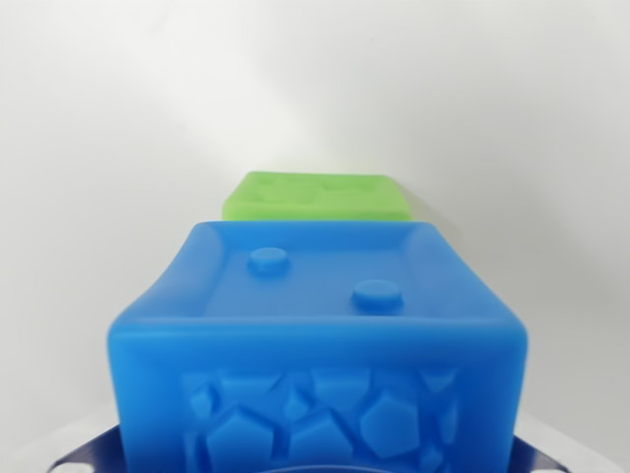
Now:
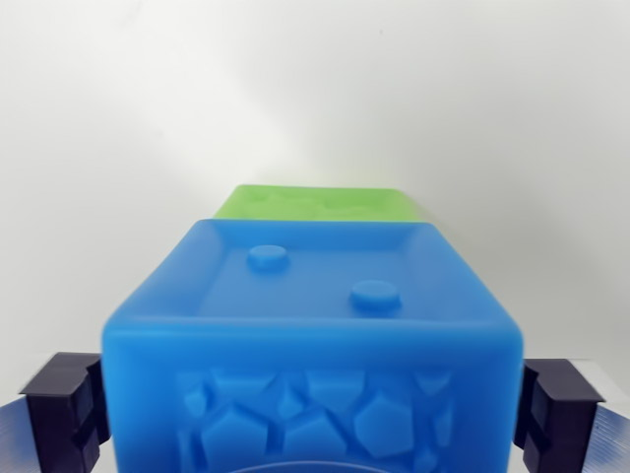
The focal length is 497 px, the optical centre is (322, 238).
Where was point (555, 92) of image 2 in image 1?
[522, 91]
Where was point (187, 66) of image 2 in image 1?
[206, 69]
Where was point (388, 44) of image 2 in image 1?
[378, 51]
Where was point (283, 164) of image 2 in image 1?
[288, 153]
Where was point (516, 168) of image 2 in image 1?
[489, 157]
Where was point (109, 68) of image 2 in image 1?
[139, 71]
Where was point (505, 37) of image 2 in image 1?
[479, 45]
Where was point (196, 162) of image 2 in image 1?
[213, 152]
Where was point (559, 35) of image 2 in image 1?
[525, 43]
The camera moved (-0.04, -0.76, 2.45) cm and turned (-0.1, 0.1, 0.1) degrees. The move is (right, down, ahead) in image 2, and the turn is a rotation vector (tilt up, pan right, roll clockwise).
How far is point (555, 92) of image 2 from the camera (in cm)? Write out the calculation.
Same point in image 1: (522, 91)
Lens distortion: small
With the camera's turn undone = (522, 91) rotated by (0.1, -0.1, -0.1) degrees = (521, 90)
Shift in x = 521 - 555 = -34 px
Pixels from centre = 521 - 322 = 199 px
Depth = (focal length * move right - pixels from centre * move ahead) / shift = (497 * (-0.04) - 199 * 2.45) / (-34) = (-19.88 - 487.55) / (-34) = -507.43 / (-34) = 14.9 cm
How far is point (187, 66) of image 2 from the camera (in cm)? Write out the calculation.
Same point in image 1: (206, 69)
Lens distortion: small
With the camera's turn undone = (206, 69) rotated by (0.1, -0.1, -0.1) degrees = (205, 68)
Shift in x = 205 - 187 = 18 px
Pixels from centre = 205 - 322 = -117 px
Depth = (focal length * move right - pixels from centre * move ahead) / shift = (497 * (-0.04) - (-117) * 2.45) / 18 = (-19.88 - (-286.65)) / 18 = 266.77 / 18 = 14.8 cm
